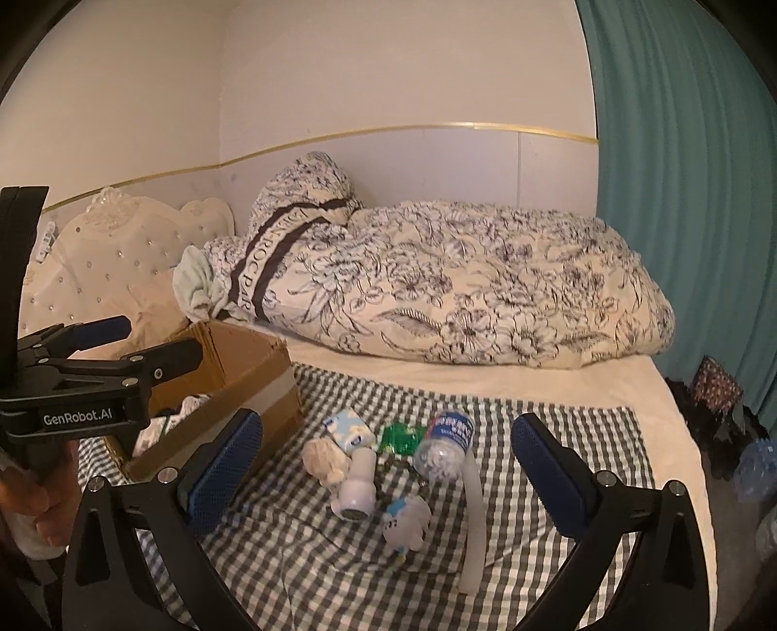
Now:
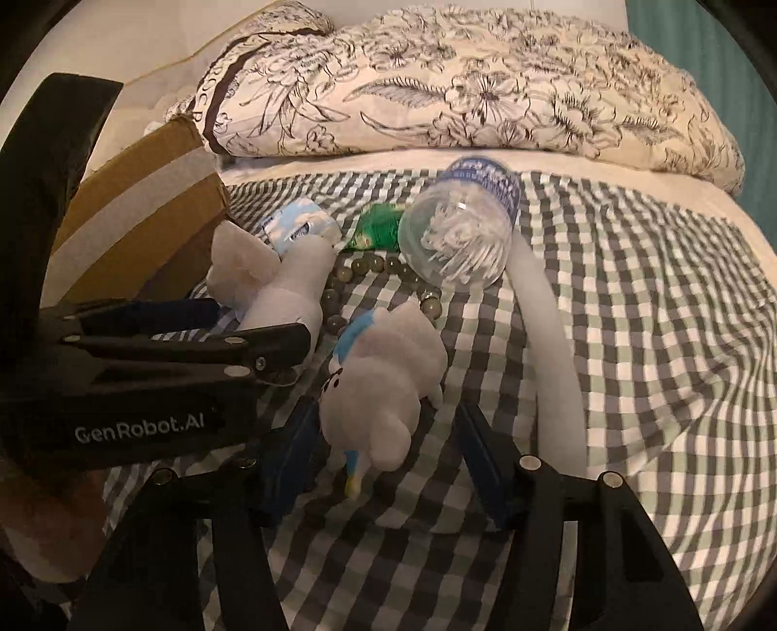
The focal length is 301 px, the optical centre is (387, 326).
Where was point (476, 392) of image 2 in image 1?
[443, 525]
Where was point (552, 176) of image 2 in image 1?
[498, 404]
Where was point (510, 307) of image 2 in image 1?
[460, 489]
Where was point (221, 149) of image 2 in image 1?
[264, 317]
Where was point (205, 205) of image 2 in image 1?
[291, 405]
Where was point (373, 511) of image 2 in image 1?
[405, 566]
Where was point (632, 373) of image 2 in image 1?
[516, 516]
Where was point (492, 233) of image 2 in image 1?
[455, 460]
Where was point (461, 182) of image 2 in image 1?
[442, 438]
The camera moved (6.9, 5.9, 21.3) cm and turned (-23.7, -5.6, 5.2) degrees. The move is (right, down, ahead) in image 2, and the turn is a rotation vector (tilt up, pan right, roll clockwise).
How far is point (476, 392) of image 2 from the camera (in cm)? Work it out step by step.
In image 1: (443, 525)
Lens distortion: too large to triangulate
Depth by eye: about 13.5 cm
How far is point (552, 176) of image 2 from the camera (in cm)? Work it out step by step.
In image 1: (498, 404)
Lens distortion: too large to triangulate
Depth by eye: about 22.0 cm
